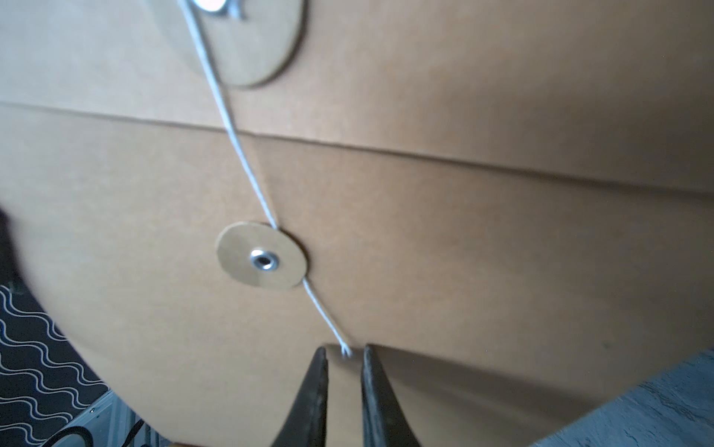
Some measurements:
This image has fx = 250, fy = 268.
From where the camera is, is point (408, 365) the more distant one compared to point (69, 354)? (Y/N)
N

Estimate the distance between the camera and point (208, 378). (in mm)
135 millimetres

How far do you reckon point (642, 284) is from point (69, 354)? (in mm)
829 millimetres

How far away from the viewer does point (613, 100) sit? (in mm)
45 millimetres

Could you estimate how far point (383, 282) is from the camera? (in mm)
77 millimetres

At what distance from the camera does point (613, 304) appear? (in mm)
68 millimetres

